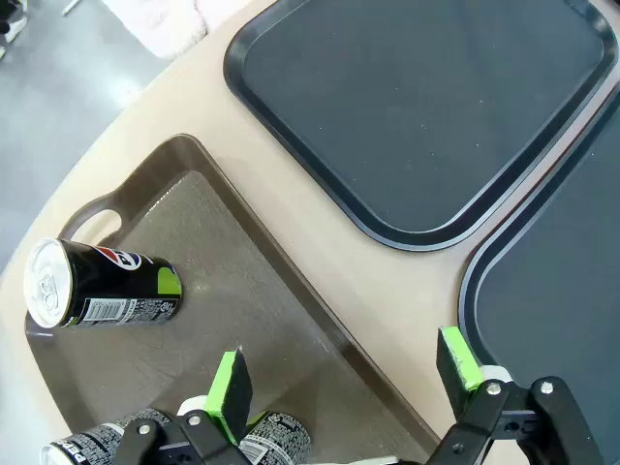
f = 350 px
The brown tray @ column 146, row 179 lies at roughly 0.271 m from the camera.
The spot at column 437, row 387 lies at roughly 0.220 m from the camera.
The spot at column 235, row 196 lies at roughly 0.262 m from the camera.
